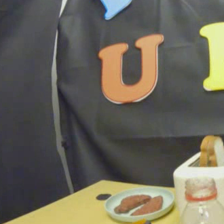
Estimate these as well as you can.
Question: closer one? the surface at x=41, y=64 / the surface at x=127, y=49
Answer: the surface at x=127, y=49

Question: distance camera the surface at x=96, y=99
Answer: 102.7 cm

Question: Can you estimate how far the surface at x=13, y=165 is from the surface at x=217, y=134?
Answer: 93.1 cm

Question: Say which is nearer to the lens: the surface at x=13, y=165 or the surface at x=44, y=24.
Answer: the surface at x=13, y=165

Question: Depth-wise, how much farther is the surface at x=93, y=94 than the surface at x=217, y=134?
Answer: 41.0 cm

